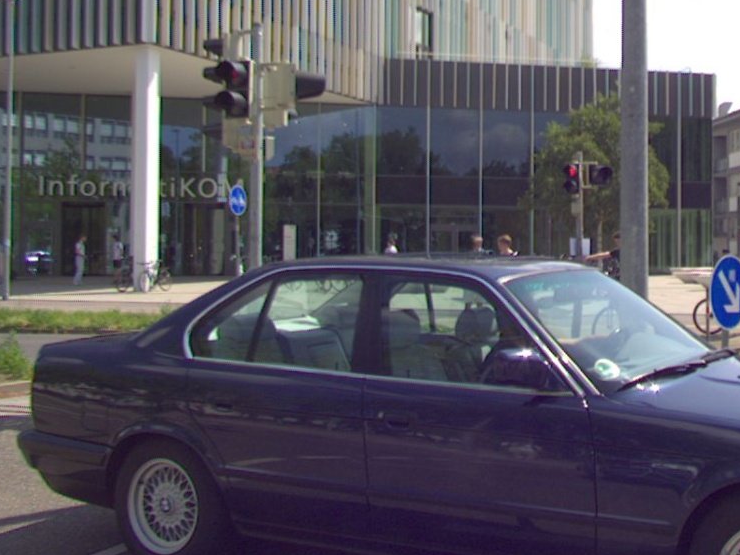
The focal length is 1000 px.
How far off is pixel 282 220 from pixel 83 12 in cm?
1370

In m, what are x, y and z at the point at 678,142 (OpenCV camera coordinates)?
(15.28, -6.49, 47.52)

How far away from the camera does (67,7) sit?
36926 mm

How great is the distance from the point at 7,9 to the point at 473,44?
25.6 metres

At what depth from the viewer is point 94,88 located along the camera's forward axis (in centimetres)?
4342

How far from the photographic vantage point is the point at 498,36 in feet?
191

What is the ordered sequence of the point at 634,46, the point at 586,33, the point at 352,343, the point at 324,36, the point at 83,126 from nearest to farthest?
the point at 352,343 → the point at 634,46 → the point at 324,36 → the point at 83,126 → the point at 586,33

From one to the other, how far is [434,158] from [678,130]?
40.2 feet

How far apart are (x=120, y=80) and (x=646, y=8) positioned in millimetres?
35866

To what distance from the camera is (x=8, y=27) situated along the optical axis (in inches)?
1496

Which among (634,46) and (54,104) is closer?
(634,46)

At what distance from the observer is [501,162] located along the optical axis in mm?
47460

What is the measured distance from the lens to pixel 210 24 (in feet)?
123

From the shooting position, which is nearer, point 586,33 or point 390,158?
point 390,158

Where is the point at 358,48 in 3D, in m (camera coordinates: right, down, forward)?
(-0.39, -10.08, 45.60)

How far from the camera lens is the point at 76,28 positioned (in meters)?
36.5

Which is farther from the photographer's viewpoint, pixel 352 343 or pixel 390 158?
pixel 390 158

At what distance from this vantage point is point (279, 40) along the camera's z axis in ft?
133

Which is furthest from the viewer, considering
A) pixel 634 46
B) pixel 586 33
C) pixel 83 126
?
pixel 586 33

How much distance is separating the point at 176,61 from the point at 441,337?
1313 inches

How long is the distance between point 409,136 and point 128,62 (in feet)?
46.9

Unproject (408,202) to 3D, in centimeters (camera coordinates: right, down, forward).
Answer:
(195, -347, 4752)

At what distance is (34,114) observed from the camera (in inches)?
2047
